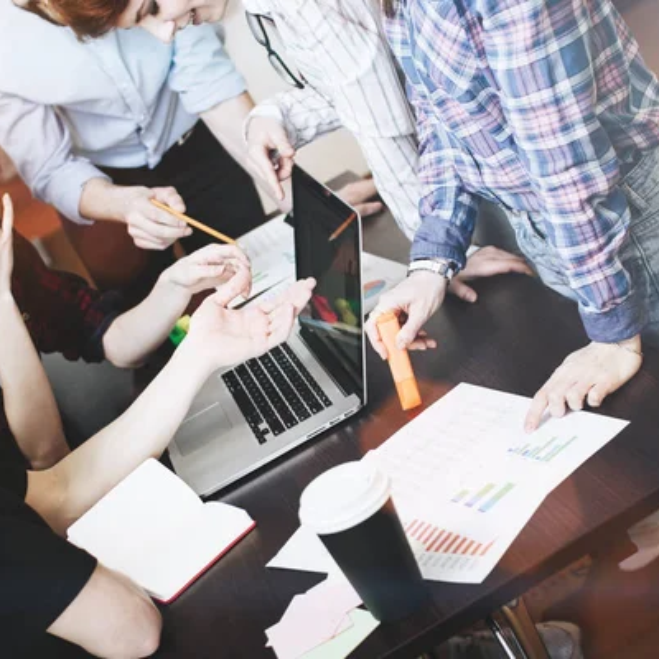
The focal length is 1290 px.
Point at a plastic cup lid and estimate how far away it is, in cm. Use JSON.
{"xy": [343, 498], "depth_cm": 99.4}
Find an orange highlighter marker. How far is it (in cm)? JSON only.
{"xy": [397, 361], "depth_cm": 126.5}
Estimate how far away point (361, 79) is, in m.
1.38
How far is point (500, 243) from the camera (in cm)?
145.9
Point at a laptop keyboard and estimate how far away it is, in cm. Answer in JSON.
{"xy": [275, 392], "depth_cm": 141.2}
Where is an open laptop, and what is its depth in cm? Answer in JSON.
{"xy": [295, 366], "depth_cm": 143.0}
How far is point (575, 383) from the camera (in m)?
1.17
